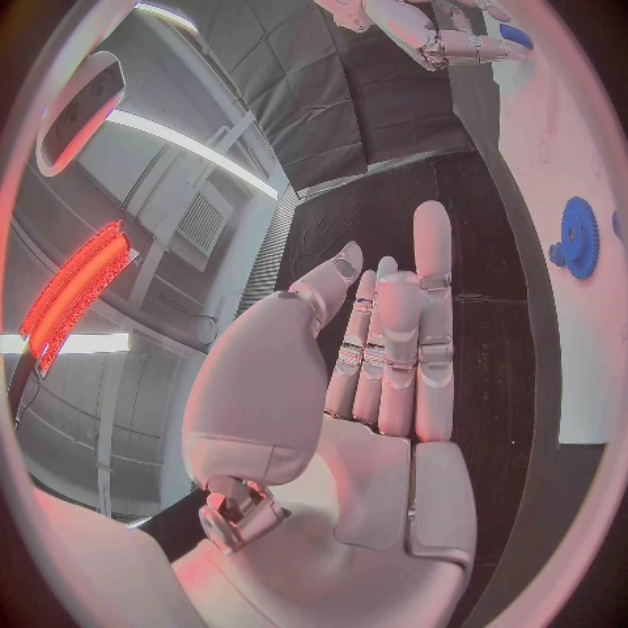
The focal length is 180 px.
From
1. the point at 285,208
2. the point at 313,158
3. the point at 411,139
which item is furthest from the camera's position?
the point at 285,208

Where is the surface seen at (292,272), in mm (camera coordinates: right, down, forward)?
(-152, -211, 1076)

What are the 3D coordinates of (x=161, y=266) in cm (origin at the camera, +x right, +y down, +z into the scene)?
(-146.5, -37.2, 126.8)

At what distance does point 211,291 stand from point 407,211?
5.974ft

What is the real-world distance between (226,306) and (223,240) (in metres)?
0.693

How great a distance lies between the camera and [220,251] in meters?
1.739

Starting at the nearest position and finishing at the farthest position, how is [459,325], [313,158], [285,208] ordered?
1. [459,325]
2. [313,158]
3. [285,208]

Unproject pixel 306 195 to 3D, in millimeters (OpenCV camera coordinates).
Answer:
(-84, -788, 1330)

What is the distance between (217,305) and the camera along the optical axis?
5.252ft

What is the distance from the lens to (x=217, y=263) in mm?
1722

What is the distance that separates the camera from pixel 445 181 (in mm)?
708

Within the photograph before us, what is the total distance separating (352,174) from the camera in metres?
1.075

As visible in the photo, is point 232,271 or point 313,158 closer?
point 313,158

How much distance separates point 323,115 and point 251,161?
5.709 ft

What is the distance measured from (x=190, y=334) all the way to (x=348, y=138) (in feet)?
6.023

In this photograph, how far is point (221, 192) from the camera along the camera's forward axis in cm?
170.3

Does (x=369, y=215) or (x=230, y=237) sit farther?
(x=230, y=237)

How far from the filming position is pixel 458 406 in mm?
479

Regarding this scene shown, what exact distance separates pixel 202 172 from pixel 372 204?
1770mm

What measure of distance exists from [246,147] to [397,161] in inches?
83.38

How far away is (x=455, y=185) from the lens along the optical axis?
670 mm

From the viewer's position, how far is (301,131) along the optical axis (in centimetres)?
91.7
